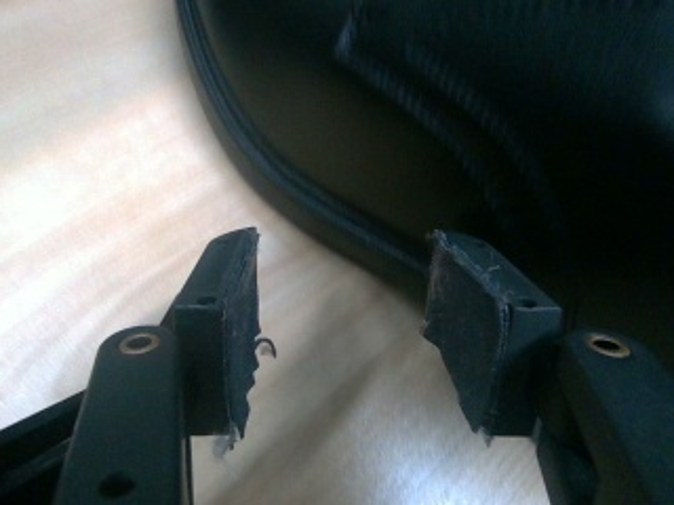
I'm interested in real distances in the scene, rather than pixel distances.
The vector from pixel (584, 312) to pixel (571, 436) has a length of 0.033m.
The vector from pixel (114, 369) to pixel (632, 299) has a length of 0.089m.
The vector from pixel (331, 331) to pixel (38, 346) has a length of 0.083m.
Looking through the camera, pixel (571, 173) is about 0.098m away.
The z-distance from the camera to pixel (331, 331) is 0.139m.
